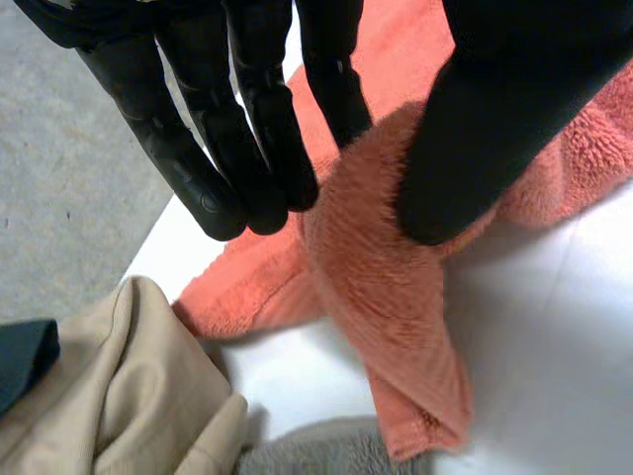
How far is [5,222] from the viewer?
482mm

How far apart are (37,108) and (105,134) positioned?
79 millimetres

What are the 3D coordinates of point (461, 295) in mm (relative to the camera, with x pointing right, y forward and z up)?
(62, 168, -24)

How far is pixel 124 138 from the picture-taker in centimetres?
54.3

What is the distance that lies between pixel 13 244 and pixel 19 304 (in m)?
0.079

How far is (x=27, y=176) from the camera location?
1.596 feet

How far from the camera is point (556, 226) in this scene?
0.163m

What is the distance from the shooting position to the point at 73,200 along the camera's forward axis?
0.520 metres

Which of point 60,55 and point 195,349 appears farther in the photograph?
point 60,55

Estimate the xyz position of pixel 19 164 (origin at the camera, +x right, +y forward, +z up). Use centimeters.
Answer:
(-37.2, 48.0, 9.5)

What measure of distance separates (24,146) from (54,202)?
0.245 feet

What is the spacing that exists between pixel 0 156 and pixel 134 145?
0.502 feet

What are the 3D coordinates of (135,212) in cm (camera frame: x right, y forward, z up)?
(-26.8, 56.8, 4.2)

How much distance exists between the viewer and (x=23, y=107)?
47.3 cm

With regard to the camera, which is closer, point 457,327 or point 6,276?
point 457,327

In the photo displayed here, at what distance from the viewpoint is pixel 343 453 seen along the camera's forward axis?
151 millimetres

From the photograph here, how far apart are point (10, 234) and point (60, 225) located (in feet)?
0.180

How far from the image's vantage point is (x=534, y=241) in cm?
16.4

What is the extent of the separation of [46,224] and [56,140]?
0.111 m

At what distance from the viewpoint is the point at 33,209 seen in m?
0.496
